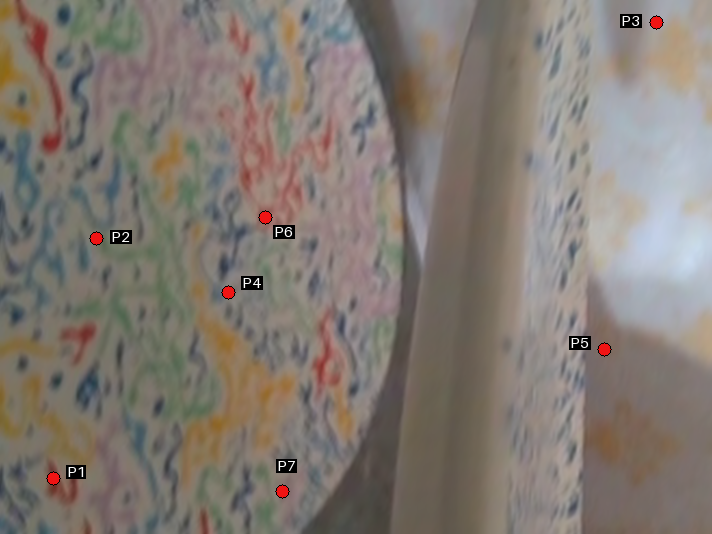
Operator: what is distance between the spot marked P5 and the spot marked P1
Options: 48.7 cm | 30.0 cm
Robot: 30.0 cm
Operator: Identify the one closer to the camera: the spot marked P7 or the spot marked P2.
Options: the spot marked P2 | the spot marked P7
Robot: the spot marked P2
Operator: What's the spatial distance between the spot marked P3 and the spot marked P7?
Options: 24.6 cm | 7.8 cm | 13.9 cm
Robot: 24.6 cm
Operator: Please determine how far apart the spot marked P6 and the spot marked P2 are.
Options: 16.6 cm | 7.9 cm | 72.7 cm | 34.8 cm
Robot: 7.9 cm
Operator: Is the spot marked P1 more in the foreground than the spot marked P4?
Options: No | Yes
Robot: Yes
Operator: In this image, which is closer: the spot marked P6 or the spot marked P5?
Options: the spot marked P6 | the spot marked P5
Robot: the spot marked P6
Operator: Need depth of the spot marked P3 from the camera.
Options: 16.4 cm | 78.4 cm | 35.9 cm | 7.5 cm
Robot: 35.9 cm
